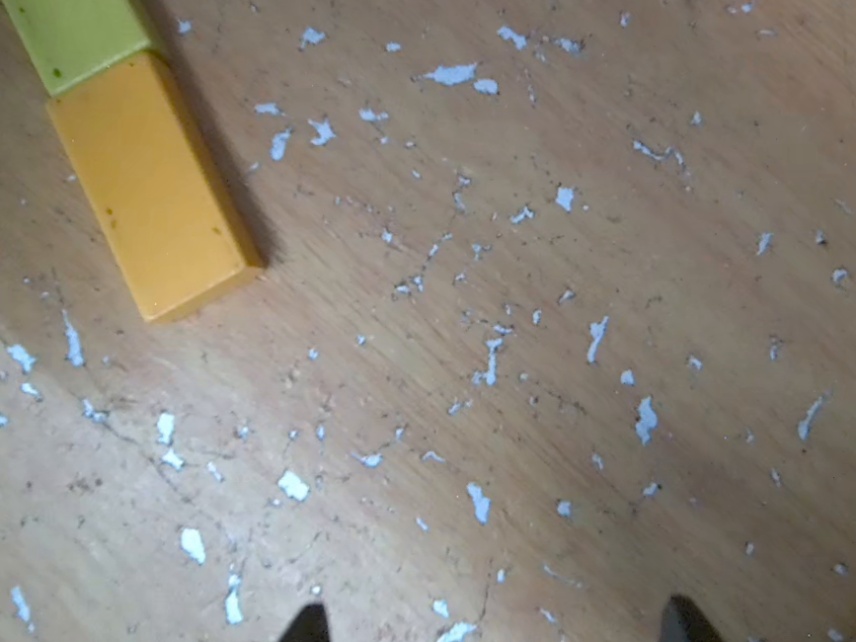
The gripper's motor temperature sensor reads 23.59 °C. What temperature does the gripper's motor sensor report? The gripper's motor sensor reports a temperature of 23.59 °C.
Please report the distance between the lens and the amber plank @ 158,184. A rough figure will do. 168 millimetres.
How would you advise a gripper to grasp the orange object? Grip gently across its narrower width
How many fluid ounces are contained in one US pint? One US pint contains 16 US fluid ounces.
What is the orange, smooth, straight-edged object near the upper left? A rectangular block
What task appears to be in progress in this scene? Manipulating or arranging coloured blocks
